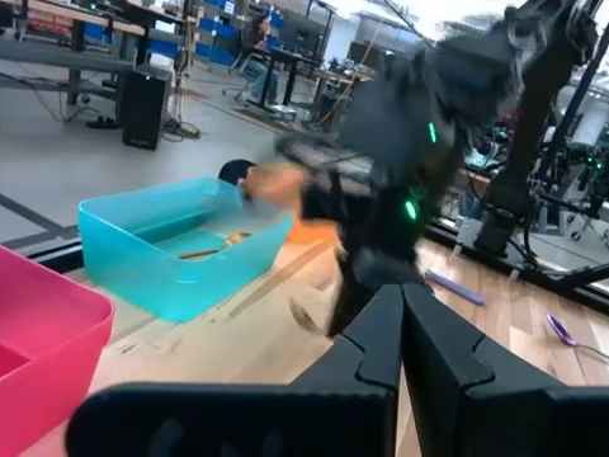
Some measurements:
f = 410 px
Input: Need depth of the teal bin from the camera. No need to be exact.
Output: approx. 0.42 meters
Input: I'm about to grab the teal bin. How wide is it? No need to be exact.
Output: approx. 0.19 meters
